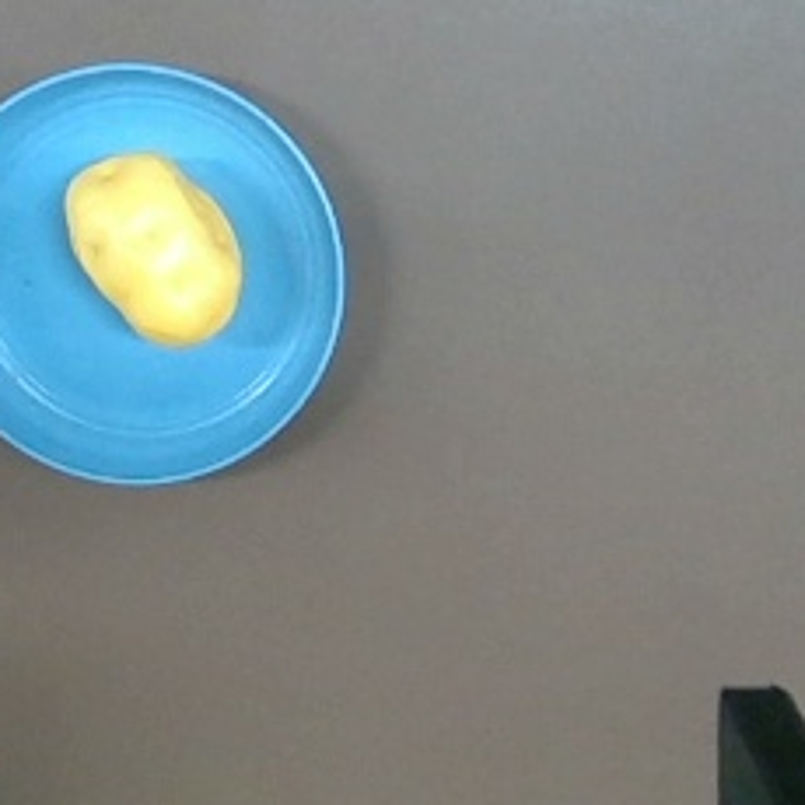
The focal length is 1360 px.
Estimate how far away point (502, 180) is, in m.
0.640
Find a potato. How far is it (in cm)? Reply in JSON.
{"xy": [159, 250], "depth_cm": 59.5}
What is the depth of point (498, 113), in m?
0.636
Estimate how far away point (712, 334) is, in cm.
65.0
